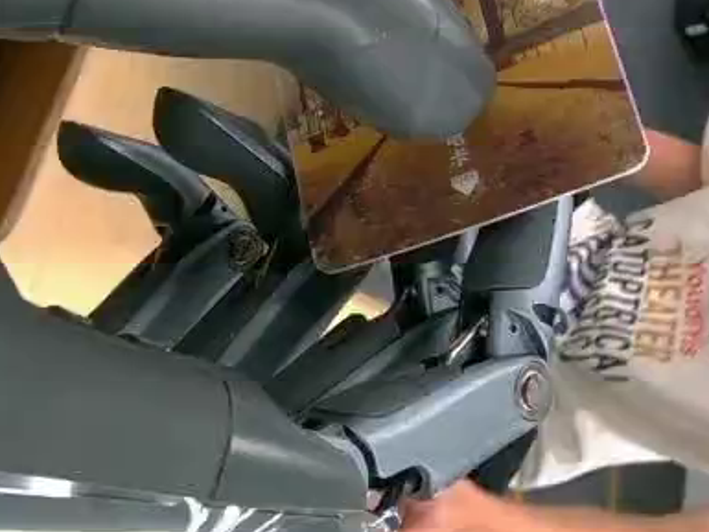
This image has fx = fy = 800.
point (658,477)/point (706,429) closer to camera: point (706,429)
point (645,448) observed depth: 0.863 m
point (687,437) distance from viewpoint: 0.800 m
